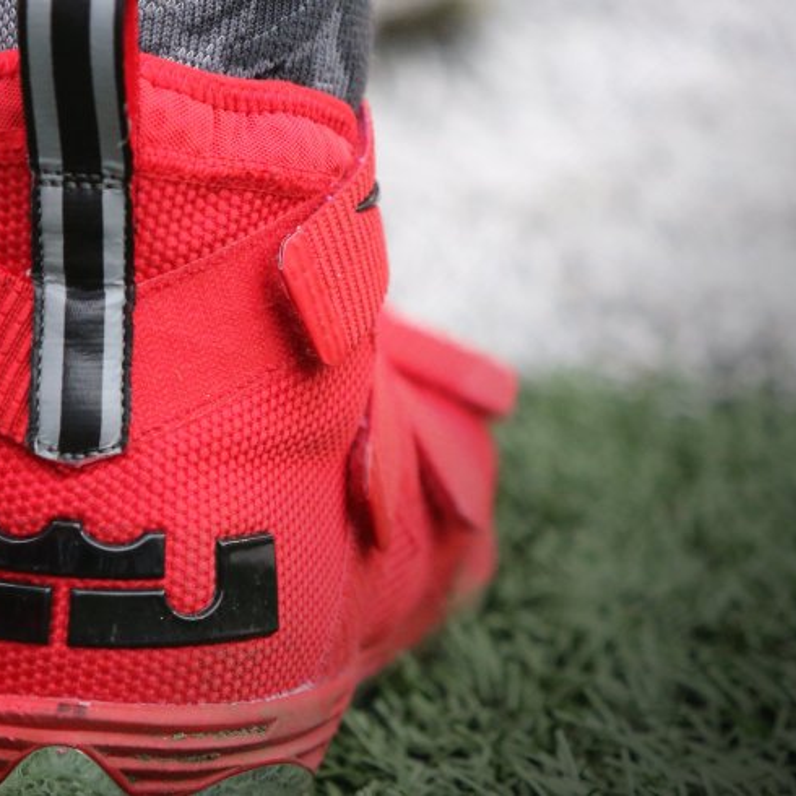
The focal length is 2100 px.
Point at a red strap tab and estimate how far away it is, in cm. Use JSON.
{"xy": [340, 265], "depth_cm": 39.0}
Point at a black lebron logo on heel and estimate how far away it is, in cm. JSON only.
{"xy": [86, 608], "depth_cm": 37.4}
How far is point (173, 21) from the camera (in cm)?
38.5
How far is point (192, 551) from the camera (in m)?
0.379
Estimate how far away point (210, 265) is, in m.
0.377
